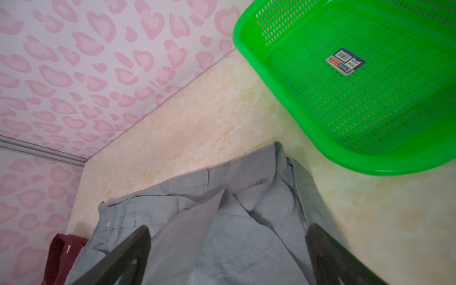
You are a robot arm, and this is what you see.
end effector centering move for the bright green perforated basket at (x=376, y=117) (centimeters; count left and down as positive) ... (-22.1, -1.5)
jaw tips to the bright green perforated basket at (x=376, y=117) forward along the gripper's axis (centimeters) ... 16.0
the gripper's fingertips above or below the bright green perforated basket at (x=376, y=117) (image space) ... below
